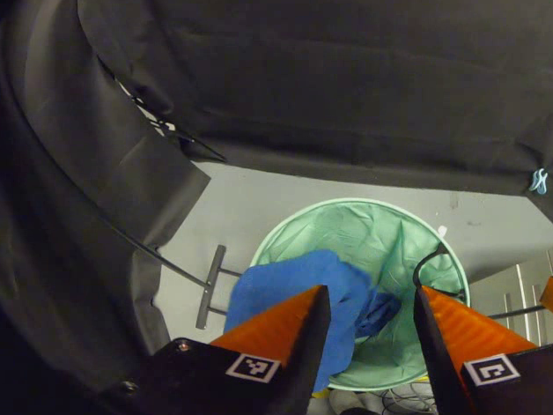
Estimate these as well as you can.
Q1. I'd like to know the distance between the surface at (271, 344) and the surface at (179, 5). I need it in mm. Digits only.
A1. 681

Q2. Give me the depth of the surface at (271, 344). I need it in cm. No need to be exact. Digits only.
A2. 11

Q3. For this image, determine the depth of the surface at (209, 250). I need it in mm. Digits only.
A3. 828

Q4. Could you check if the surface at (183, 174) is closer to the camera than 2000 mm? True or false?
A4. true

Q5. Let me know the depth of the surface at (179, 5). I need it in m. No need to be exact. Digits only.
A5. 0.45

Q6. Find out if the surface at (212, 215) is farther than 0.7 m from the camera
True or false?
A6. true

